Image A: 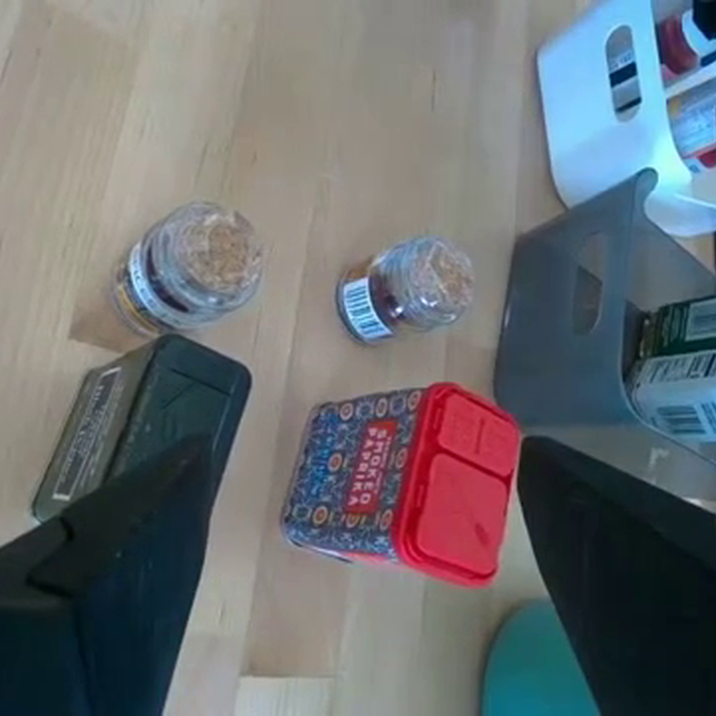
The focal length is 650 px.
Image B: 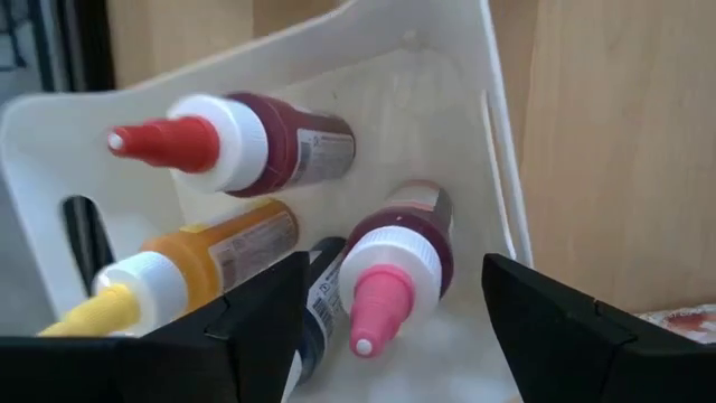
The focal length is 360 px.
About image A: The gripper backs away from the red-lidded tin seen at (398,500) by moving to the left.
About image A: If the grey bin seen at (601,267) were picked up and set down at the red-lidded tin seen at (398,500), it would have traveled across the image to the left.
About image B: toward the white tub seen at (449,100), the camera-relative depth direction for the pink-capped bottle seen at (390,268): farther
